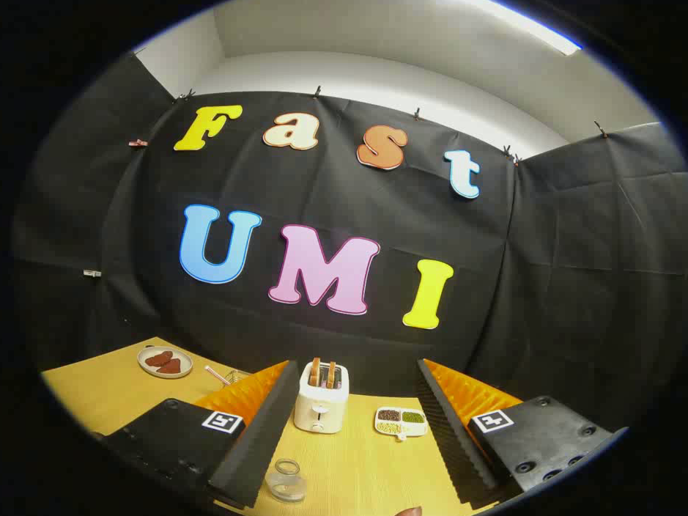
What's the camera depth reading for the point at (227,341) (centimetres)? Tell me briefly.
I'd estimate 77.1 cm.
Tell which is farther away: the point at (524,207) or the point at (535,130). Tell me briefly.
My answer is the point at (535,130).
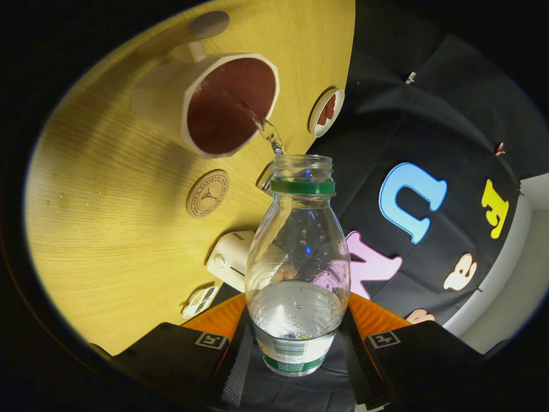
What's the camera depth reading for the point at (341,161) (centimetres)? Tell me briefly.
I'd estimate 68.8 cm.
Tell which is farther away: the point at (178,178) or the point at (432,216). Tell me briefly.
My answer is the point at (432,216).
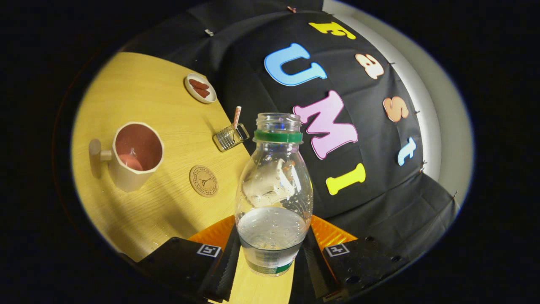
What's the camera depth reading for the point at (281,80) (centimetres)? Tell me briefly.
I'd estimate 63.3 cm.
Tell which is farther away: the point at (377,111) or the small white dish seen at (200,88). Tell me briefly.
My answer is the point at (377,111).
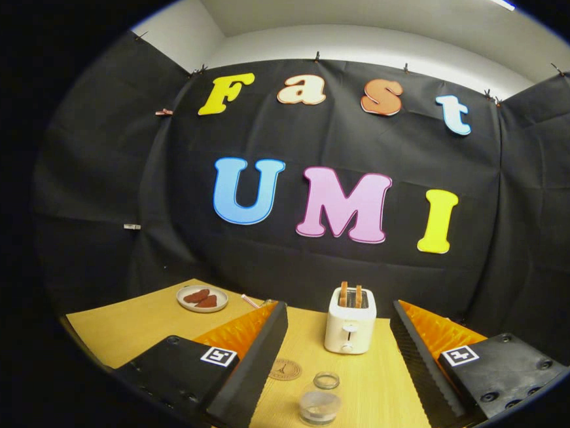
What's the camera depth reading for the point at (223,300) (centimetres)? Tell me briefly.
I'd estimate 73.2 cm.
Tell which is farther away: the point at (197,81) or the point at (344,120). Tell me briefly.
My answer is the point at (197,81).
